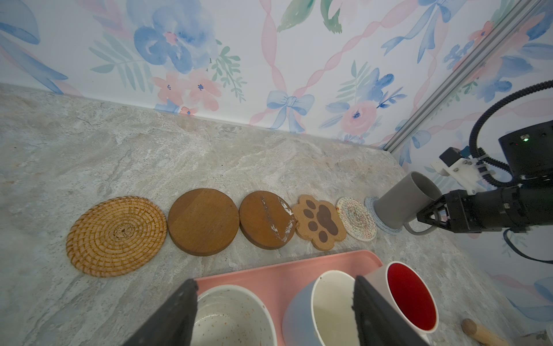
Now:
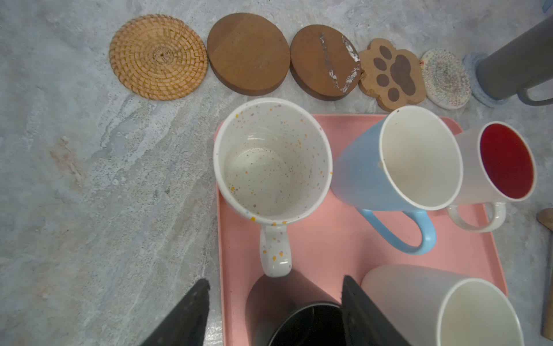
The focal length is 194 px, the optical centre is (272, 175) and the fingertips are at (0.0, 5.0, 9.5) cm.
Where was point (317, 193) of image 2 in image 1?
out of view
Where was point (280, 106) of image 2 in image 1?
[229, 290]
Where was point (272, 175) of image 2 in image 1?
[225, 343]
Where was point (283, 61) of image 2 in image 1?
[234, 222]
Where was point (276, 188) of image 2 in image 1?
out of view
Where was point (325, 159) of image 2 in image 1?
[270, 335]
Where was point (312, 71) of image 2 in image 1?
[257, 228]
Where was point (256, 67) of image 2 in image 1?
[211, 230]
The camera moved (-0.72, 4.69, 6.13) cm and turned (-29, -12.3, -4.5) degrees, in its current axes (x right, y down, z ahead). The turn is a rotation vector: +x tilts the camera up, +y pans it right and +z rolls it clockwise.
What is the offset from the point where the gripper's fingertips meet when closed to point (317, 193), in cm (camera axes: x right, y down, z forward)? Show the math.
Match in image 1: out of view, so can't triangulate
Depth by eye ≈ 14.8 cm
Right of the camera ≈ 3.4 cm
Down from the camera ≈ 1.2 cm
Offset = (right, down, depth) - fingertips = (3.4, 1.2, 14.8) - (0.0, 5.0, 9.5) = (3.4, -3.8, 5.3) cm
Would closing now pinch that exact spot? no
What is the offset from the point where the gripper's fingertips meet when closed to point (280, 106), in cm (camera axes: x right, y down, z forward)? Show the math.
Match in image 1: (229, 290)
Lens distortion: small, but non-square pixels can throw off triangulation
Depth by eye ≈ 14.9 cm
Right of the camera ≈ 0.6 cm
Down from the camera ≈ -5.0 cm
Offset = (right, down, depth) - fingertips = (0.6, -5.0, 14.9) - (0.0, 5.0, 9.5) = (0.6, -10.0, 5.4) cm
Would closing now pinch that exact spot? no
